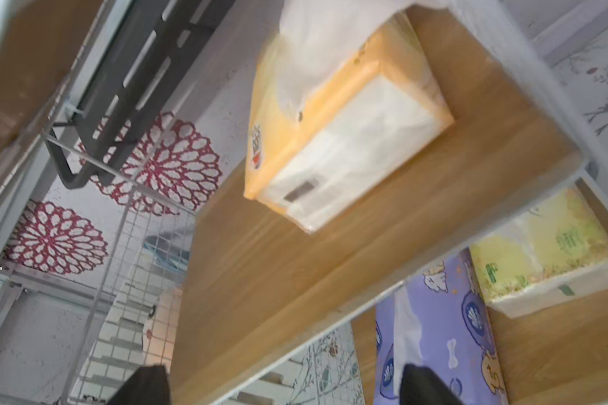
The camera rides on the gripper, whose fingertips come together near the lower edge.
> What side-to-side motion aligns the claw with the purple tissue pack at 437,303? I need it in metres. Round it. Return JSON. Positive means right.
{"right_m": 0.14}
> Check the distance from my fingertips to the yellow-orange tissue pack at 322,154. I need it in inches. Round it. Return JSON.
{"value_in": 4}
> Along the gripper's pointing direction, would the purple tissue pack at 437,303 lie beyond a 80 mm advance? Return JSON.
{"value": true}
